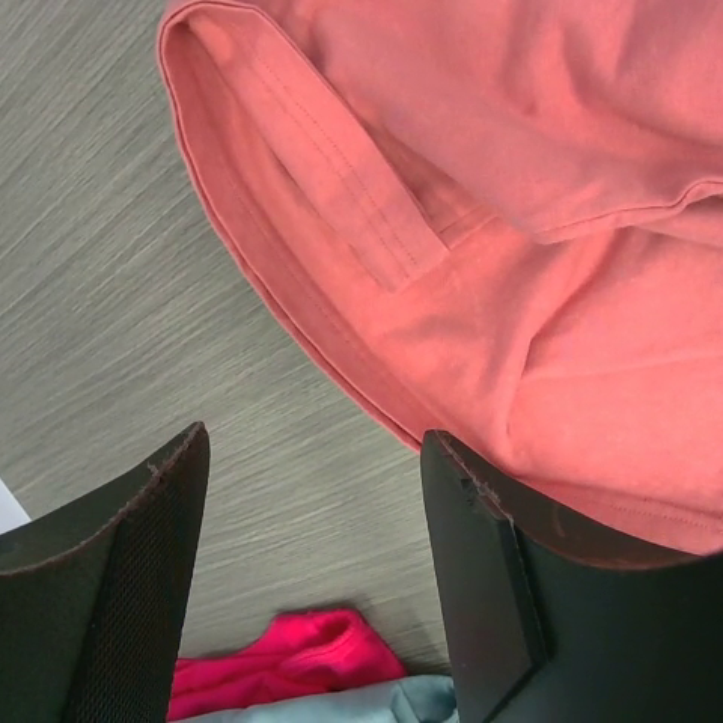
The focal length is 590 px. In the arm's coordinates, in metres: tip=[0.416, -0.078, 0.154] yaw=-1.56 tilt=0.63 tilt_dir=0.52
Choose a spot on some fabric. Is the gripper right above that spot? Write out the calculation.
Fabric: pixel (424, 699)
Going straight down, the gripper lands at: (421, 311)
Gap right in the image ≈ 0.016 m
Gap up in the image ≈ -0.222 m
Image right, in the arm's axes = (cos(yaw), sin(yaw)) = (cos(-1.56), sin(-1.56)) = (0.011, -1.000)
Image up, in the arm's axes = (-sin(yaw), cos(yaw)) = (1.000, 0.011)
Move = gap right × image right + gap up × image up = 0.016 × (0.011, -1.000) + (-0.222) × (1.000, 0.011) = (-0.222, -0.018) m
Target = tip + move = (0.416, -0.078) + (-0.222, -0.018) = (0.194, -0.096) m
Length of the move = √((-0.222)² + (-0.018)²) = 0.223 m
Lined up (within 0.02 m)? 0.223 ≥ 0.02, so no
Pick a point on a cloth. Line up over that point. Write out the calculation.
Cloth: pixel (523, 217)
Going straight down, the gripper lands at: (421, 311)
Gap right in the image ≈ 0.041 m
Gap up in the image ≈ 0.047 m
Image right, in the arm's axes = (cos(yaw), sin(yaw)) = (cos(-1.56), sin(-1.56)) = (0.011, -1.000)
Image up, in the arm's axes = (-sin(yaw), cos(yaw)) = (1.000, 0.011)
Move = gap right × image right + gap up × image up = 0.041 × (0.011, -1.000) + 0.047 × (1.000, 0.011) = (0.047, -0.040) m
Target = tip + move = (0.416, -0.078) + (0.047, -0.040) = (0.463, -0.118) m
Length of the move = √(0.047² + (-0.040)²) = 0.062 m
Lined up before moving (within 0.02 m)? 0.062 ≥ 0.02, so no
